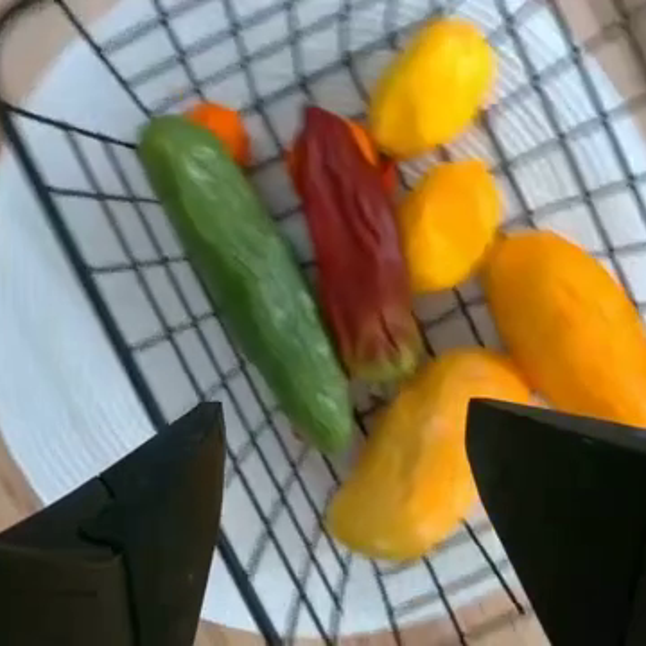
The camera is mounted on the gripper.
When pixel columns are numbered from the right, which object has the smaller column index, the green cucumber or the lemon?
The lemon
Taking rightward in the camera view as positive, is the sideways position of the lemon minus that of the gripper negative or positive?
Positive
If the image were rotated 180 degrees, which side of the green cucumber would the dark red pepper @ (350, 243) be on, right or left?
Left
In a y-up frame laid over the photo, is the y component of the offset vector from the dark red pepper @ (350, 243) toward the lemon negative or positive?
Positive
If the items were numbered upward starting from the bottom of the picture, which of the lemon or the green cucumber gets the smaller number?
The green cucumber
